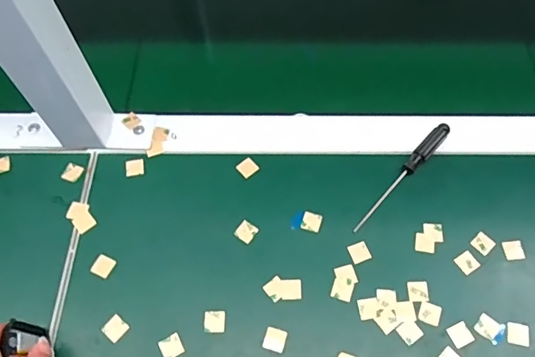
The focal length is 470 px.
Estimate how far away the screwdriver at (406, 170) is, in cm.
40.9
